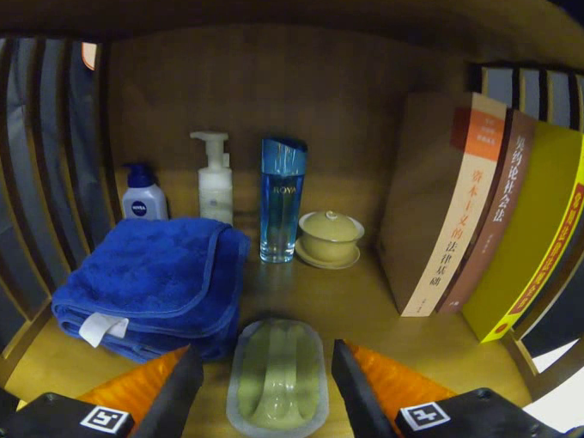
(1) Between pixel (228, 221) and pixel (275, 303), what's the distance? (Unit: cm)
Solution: approx. 15.0 cm
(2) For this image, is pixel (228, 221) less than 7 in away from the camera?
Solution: no
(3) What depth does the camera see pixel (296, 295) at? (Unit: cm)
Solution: approx. 31.8 cm
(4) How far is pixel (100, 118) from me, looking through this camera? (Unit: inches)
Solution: approx. 11.9 in
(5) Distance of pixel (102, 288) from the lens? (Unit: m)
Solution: approx. 0.205 m
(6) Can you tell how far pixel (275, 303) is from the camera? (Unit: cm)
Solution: approx. 30.1 cm
